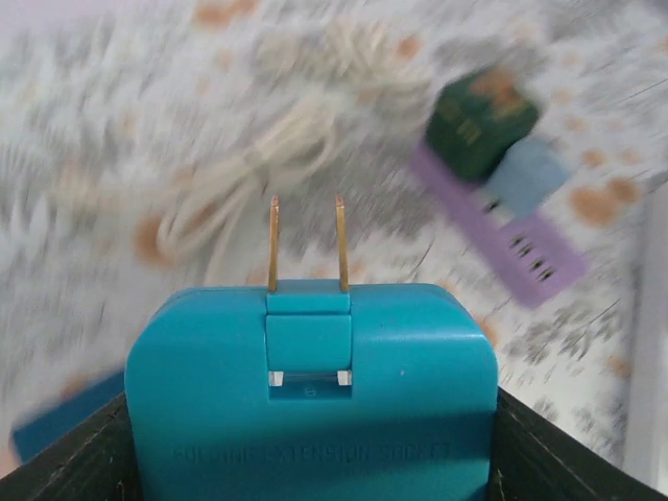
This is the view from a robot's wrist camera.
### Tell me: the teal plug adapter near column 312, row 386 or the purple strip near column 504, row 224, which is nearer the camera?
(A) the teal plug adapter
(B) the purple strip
(A) the teal plug adapter

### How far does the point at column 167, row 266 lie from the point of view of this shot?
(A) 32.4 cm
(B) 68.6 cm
(A) 32.4 cm

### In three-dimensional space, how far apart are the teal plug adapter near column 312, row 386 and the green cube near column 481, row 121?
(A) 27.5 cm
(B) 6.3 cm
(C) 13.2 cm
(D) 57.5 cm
(A) 27.5 cm

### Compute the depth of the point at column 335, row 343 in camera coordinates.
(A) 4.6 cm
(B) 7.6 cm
(B) 7.6 cm

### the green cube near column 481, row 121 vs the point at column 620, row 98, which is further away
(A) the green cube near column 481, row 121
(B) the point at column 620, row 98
(B) the point at column 620, row 98

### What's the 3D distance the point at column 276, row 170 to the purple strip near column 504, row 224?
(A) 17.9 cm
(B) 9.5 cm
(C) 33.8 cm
(A) 17.9 cm

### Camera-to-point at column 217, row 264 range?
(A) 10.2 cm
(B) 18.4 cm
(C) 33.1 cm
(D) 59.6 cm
(C) 33.1 cm

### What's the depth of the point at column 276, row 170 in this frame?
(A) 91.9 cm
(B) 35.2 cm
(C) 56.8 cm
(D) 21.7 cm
(B) 35.2 cm

